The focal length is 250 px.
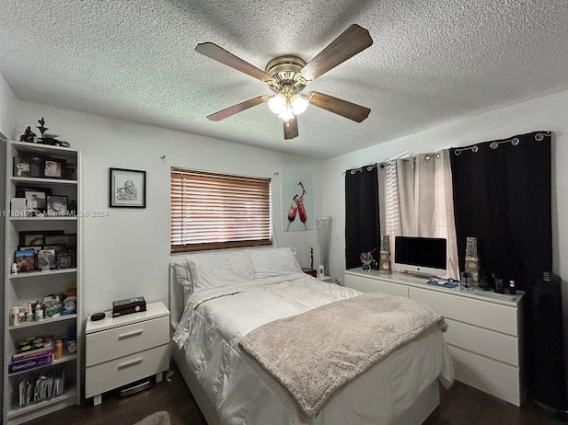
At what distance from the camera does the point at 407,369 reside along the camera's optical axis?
1.47 m

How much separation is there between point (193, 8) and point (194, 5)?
19mm

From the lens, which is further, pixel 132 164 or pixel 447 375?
pixel 132 164

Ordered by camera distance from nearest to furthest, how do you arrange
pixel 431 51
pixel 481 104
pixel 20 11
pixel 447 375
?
pixel 20 11 < pixel 431 51 < pixel 447 375 < pixel 481 104

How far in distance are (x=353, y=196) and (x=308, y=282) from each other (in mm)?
1473

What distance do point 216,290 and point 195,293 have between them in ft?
0.63

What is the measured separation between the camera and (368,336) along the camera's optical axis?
4.57ft

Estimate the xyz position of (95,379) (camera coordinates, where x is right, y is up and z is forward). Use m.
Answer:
(-1.45, -1.28, 1.90)

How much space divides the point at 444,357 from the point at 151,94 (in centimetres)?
294

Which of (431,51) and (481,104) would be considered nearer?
(431,51)

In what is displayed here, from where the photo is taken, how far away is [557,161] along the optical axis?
6.56 feet

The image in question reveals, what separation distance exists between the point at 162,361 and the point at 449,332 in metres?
2.58

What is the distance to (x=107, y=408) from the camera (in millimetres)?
1899

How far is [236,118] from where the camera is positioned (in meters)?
2.43

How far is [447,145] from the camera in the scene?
2.64 m

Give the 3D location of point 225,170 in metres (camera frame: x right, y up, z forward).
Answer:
(-0.73, 0.52, 3.11)

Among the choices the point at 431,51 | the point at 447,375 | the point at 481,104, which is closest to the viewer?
the point at 431,51

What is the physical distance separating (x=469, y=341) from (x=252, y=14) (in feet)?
9.36

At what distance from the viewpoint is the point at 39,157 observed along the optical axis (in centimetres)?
203

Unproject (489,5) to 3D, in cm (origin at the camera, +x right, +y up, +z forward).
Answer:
(97, 97, 117)

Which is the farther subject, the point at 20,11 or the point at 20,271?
the point at 20,271

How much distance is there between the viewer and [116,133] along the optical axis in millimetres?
2418

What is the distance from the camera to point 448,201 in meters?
2.57
